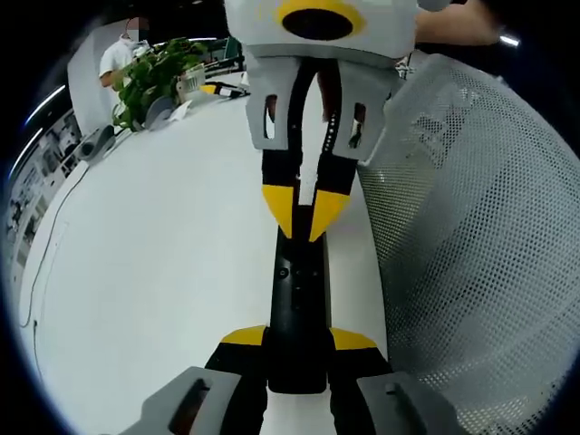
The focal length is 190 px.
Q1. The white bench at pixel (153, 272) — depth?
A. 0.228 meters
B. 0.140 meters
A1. B.

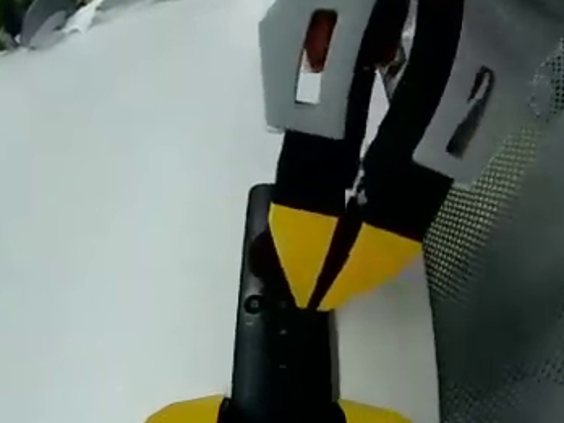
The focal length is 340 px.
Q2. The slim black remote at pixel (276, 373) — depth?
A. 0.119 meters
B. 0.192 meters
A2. A.

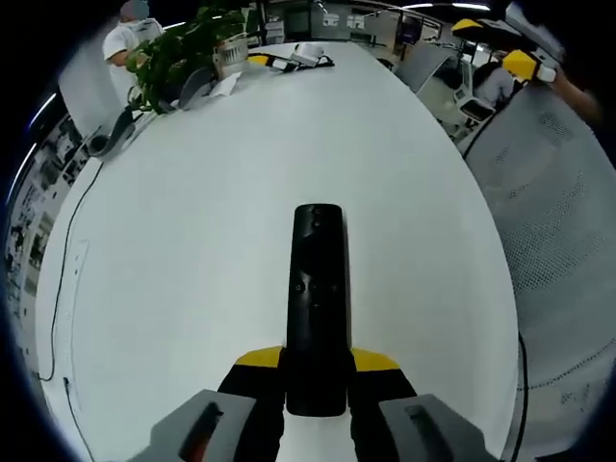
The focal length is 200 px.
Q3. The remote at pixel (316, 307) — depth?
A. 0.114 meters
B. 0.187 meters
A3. A.

